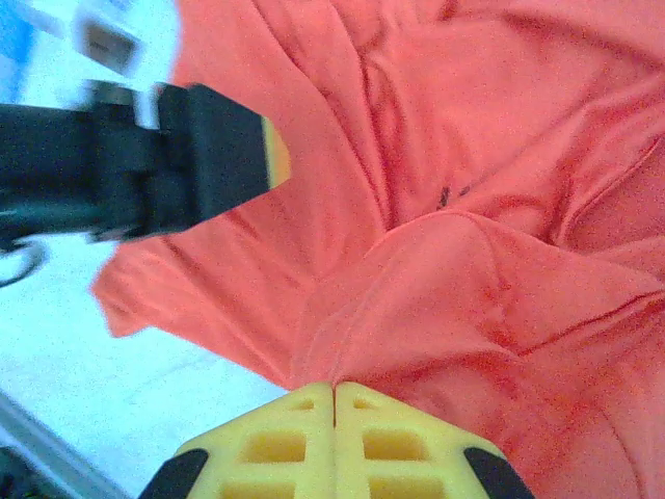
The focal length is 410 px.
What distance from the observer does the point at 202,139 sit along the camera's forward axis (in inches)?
6.68

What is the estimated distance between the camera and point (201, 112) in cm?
17.0

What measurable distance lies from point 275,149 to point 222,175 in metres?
0.032

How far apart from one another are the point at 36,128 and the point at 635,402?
27.6 cm

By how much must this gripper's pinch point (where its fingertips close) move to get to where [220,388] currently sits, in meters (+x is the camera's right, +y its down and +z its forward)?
(-0.083, 0.070, 0.219)

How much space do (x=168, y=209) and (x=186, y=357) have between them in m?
0.203

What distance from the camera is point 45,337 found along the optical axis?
0.434m

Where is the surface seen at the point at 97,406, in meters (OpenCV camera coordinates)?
(-0.217, 0.147, 0.380)

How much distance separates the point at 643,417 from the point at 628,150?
0.125 meters

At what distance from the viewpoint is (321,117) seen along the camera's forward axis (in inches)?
11.11

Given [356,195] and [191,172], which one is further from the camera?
[356,195]

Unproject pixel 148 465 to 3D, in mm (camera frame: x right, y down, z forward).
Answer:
(-151, 180, 340)

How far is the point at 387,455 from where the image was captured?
0.072 metres

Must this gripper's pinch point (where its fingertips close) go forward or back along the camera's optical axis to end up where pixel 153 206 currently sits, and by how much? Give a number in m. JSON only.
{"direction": "forward", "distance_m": 0.068}

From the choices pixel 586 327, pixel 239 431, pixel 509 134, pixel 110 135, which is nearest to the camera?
pixel 239 431

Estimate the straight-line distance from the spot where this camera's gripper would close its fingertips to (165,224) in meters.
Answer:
0.109

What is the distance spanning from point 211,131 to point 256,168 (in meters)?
0.026

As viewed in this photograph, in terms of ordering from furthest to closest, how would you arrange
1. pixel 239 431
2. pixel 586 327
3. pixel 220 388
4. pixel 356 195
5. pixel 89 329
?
pixel 89 329
pixel 220 388
pixel 356 195
pixel 586 327
pixel 239 431

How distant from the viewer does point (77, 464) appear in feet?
1.260

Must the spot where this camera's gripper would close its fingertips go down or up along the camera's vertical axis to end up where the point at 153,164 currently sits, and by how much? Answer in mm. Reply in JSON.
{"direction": "up", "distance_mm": 69}

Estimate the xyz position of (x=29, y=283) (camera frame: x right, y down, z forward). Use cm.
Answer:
(-34.1, 3.7, 46.2)

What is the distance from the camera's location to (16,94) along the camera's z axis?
1.733ft

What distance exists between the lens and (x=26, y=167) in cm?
14.8

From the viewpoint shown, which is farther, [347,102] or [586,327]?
[347,102]

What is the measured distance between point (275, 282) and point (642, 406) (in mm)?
217

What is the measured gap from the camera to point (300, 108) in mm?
295

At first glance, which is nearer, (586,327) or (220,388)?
(586,327)
